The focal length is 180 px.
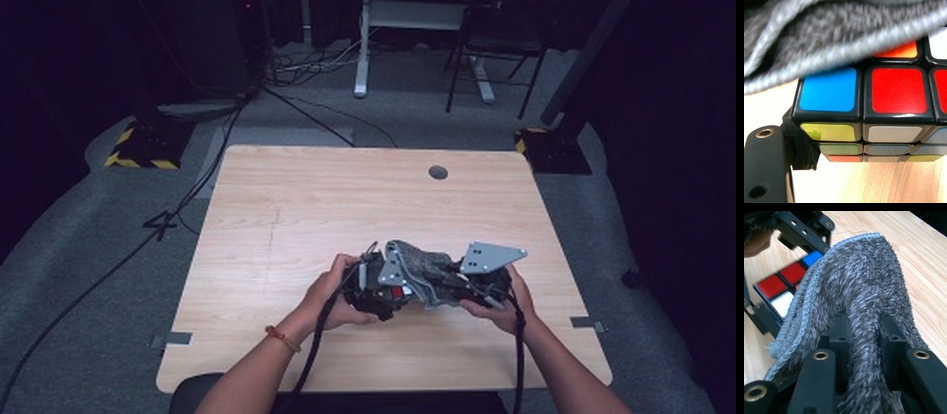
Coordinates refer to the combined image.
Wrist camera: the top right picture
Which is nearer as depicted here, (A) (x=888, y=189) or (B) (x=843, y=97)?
(B) (x=843, y=97)

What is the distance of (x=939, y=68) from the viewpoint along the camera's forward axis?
64 mm

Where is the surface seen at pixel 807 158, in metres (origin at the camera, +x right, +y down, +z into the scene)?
(-0.016, 0.025, 0.083)

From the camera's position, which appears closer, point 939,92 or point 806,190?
point 939,92

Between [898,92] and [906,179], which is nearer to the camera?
[898,92]

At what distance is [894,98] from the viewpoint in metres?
0.06

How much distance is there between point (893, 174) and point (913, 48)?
0.374 feet

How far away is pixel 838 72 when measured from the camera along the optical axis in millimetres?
67

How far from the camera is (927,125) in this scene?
0.06 metres

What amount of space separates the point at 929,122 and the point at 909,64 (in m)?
0.02

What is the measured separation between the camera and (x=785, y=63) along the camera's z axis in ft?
0.23

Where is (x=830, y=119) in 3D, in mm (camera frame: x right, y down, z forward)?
(-5, 6, 62)

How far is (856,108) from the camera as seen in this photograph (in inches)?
2.39

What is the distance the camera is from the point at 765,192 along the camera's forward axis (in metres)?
0.05

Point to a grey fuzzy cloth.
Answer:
[817,38]

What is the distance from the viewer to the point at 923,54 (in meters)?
0.07
